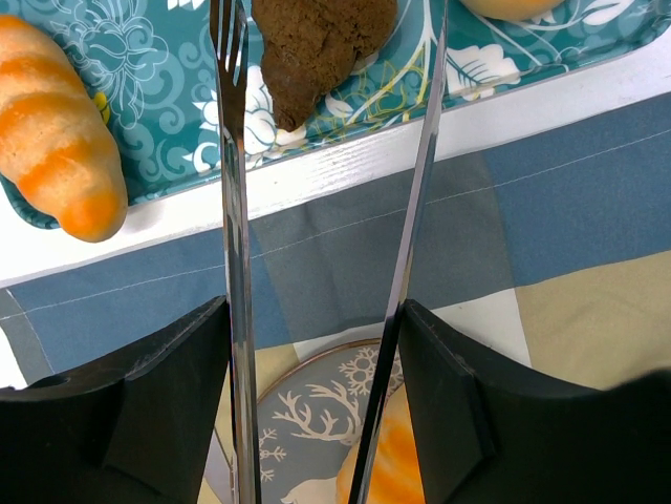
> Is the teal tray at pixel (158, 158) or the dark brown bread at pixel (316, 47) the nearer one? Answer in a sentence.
Of the teal tray at pixel (158, 158) and the dark brown bread at pixel (316, 47), the one in front from the camera's view is the dark brown bread.
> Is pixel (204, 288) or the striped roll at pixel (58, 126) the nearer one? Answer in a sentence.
Of pixel (204, 288) and the striped roll at pixel (58, 126), the one in front from the camera's view is the striped roll at pixel (58, 126).
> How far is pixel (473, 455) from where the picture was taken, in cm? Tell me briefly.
The distance from the camera to pixel (473, 455) is 7.1 centimeters.
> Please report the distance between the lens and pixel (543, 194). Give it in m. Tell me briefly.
Pixel (543, 194) has a depth from the camera of 0.225 meters.
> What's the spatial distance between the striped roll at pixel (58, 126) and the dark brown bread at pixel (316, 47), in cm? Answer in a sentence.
The straight-line distance between the striped roll at pixel (58, 126) and the dark brown bread at pixel (316, 47) is 13.9 centimeters.
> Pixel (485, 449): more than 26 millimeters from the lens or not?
yes
